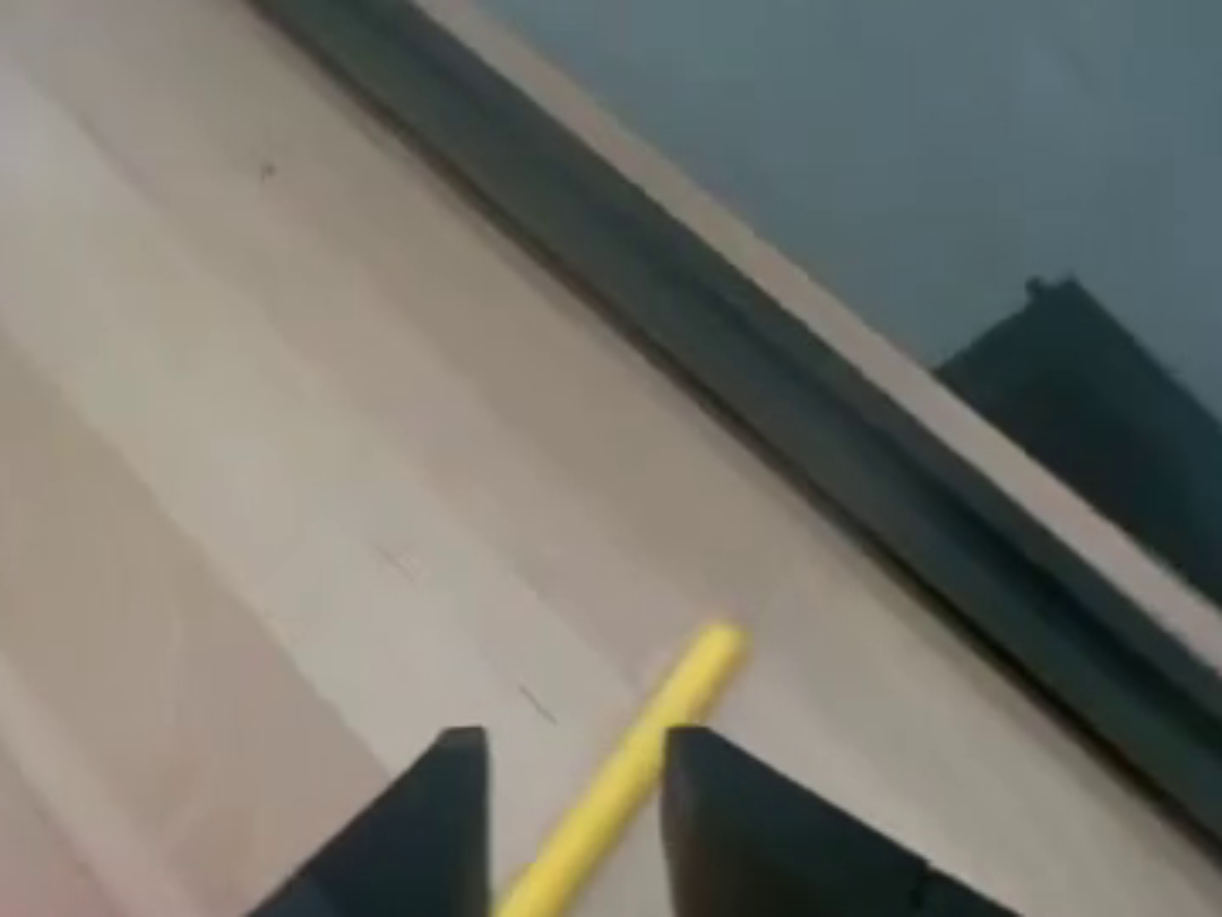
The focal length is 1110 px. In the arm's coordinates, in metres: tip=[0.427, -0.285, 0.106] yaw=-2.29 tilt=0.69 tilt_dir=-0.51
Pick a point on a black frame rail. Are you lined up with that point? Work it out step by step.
Black frame rail: pixel (996, 572)
Where the gripper would land if lowered vertically: (633, 873)
Error right in the picture ≈ 0.068 m
Error up in the picture ≈ 0.051 m
Picture right, in the arm's axes = (cos(yaw), sin(yaw)) = (cos(-2.29), sin(-2.29)) = (-0.659, -0.752)
Picture up, in the arm's axes = (-sin(yaw), cos(yaw)) = (0.752, -0.659)
Move = error right · picture right + error up · picture up = 0.068 · (-0.659, -0.752) + 0.051 · (0.752, -0.659) = (-0.006, -0.085) m
Goal = tip + move = (0.427, -0.285) + (-0.006, -0.085) = (0.421, -0.370) m
Distance to move = √((-0.006)² + (-0.085)²) = 0.085 m
Lined up (within 0.02 m)? 0.085 ≥ 0.02, so no
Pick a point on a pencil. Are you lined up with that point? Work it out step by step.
Pencil: pixel (629, 752)
Where the gripper would land if lowered vertically: (633, 873)
Error right in the picture ≈ 0.000 m
Error up in the picture ≈ 0.023 m
Picture right, in the arm's axes = (cos(yaw), sin(yaw)) = (cos(-2.29), sin(-2.29)) = (-0.659, -0.752)
Picture up, in the arm's axes = (-sin(yaw), cos(yaw)) = (0.752, -0.659)
Move = error right · picture right + error up · picture up = 0.000 · (-0.659, -0.752) + 0.023 · (0.752, -0.659) = (0.017, -0.015) m
Goal = tip + move = (0.427, -0.285) + (0.017, -0.015) = (0.444, -0.300) m
Distance to move = √(0.017² + (-0.015)²) = 0.023 m
Lined up (within 0.02 m)? 0.023 ≥ 0.02, so no
